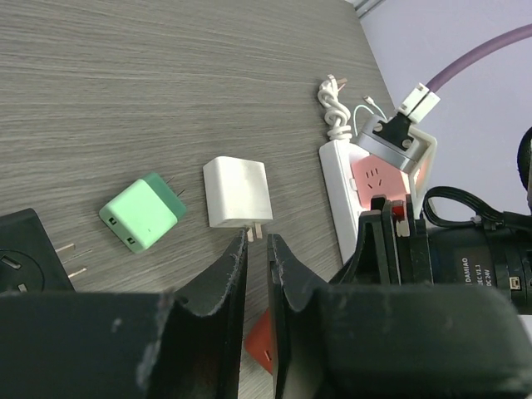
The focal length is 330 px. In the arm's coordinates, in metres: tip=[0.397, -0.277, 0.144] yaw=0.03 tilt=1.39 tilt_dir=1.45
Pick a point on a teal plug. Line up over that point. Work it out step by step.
Teal plug: pixel (146, 209)
Going straight down, the gripper lands at: (151, 286)
Gap right in the image ≈ -0.022 m
Gap up in the image ≈ 0.045 m
Image right, in the arm's axes = (cos(yaw), sin(yaw)) = (cos(0.03), sin(0.03)) = (1.000, 0.030)
Image up, in the arm's axes = (-sin(yaw), cos(yaw)) = (-0.030, 1.000)
Move = gap right × image right + gap up × image up = -0.022 × (1.000, 0.030) + 0.045 × (-0.030, 1.000) = (-0.023, 0.044) m
Target = tip + move = (0.397, -0.277) + (-0.023, 0.044) = (0.374, -0.233) m
Length of the move = √((-0.023)² + 0.044²) = 0.050 m
Lined up already (within 0.02 m)? 0.050 ≥ 0.02, so no
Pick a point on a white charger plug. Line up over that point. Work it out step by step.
White charger plug: pixel (237, 193)
Going straight down, the gripper lands at: (151, 286)
Gap right in the image ≈ 0.050 m
Gap up in the image ≈ 0.080 m
Image right, in the arm's axes = (cos(yaw), sin(yaw)) = (cos(0.03), sin(0.03)) = (1.000, 0.030)
Image up, in the arm's axes = (-sin(yaw), cos(yaw)) = (-0.030, 1.000)
Move = gap right × image right + gap up × image up = 0.050 × (1.000, 0.030) + 0.080 × (-0.030, 1.000) = (0.048, 0.082) m
Target = tip + move = (0.397, -0.277) + (0.048, 0.082) = (0.445, -0.195) m
Length of the move = √(0.048² + 0.082²) = 0.095 m
Lined up already (within 0.02 m)? 0.095 ≥ 0.02, so no
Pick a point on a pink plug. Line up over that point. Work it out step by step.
Pink plug: pixel (377, 178)
Going straight down, the gripper lands at: (151, 286)
Gap right in the image ≈ 0.225 m
Gap up in the image ≈ 0.142 m
Image right, in the arm's axes = (cos(yaw), sin(yaw)) = (cos(0.03), sin(0.03)) = (1.000, 0.030)
Image up, in the arm's axes = (-sin(yaw), cos(yaw)) = (-0.030, 1.000)
Move = gap right × image right + gap up × image up = 0.225 × (1.000, 0.030) + 0.142 × (-0.030, 1.000) = (0.221, 0.149) m
Target = tip + move = (0.397, -0.277) + (0.221, 0.149) = (0.618, -0.128) m
Length of the move = √(0.221² + 0.149²) = 0.267 m
Lined up already (within 0.02 m)? 0.267 ≥ 0.02, so no
